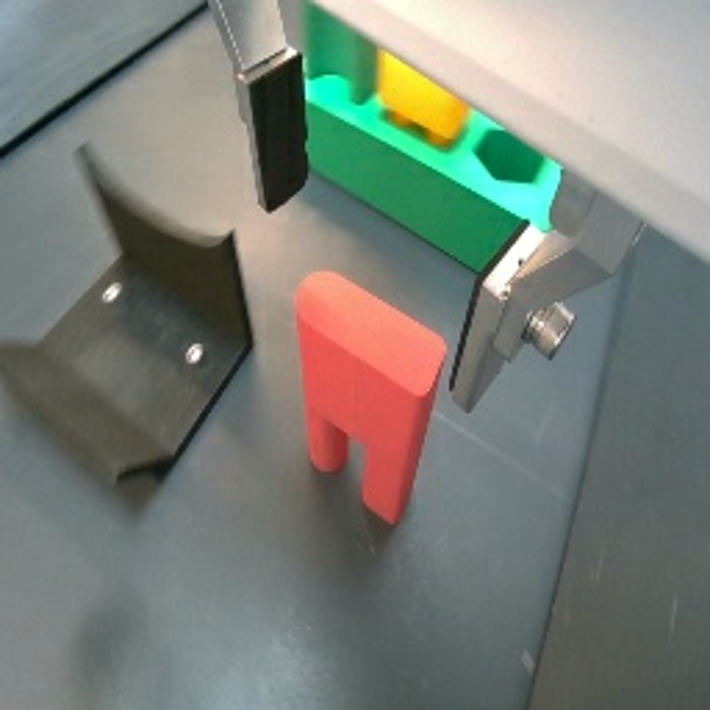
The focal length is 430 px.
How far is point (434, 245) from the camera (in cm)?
33.6
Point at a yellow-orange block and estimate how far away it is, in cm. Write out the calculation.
Position in the image: (411, 98)
Edge pixels: (379, 78), (459, 132)
Size in the image = sqrt((459 - 379)^2 + (132 - 78)^2) = 97 px
Physical size: about 6.4 cm
Depth = focal length * physical size / size in the image = 430 * 6.4 / 97 = 28.4 cm
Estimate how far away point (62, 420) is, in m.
0.22
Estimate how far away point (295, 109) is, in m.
0.15
